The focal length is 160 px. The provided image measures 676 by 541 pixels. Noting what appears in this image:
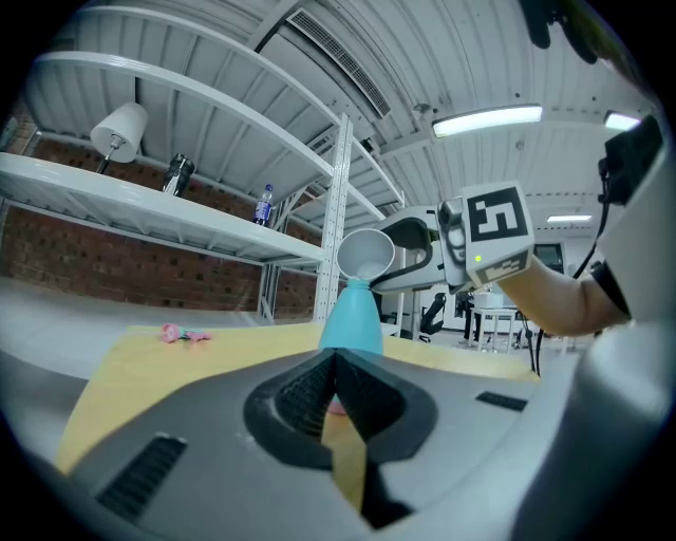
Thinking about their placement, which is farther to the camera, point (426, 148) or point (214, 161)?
point (426, 148)

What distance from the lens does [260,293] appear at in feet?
3.255

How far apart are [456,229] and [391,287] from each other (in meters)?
0.101

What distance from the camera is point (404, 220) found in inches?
7.93

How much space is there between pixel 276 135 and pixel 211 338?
0.678m

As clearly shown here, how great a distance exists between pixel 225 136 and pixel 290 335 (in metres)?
0.833

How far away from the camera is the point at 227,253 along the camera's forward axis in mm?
860

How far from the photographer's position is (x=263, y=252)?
71.9 centimetres

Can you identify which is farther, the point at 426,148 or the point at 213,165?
the point at 426,148

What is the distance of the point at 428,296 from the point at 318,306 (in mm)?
4829

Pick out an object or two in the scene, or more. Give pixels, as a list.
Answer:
- brick wall (127, 263)
- white lamp (119, 131)
- clear water bottle (262, 203)

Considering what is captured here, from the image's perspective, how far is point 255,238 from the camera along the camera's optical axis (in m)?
0.435

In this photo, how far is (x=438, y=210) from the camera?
167 millimetres

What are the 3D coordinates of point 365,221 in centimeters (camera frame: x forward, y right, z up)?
(120.2, 22.7, 37.4)

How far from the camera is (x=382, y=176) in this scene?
118.6cm

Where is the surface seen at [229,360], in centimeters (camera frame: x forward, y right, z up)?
(19.4, -16.1, -13.8)

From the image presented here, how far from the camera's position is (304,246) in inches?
22.64

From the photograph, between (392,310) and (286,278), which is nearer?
(286,278)
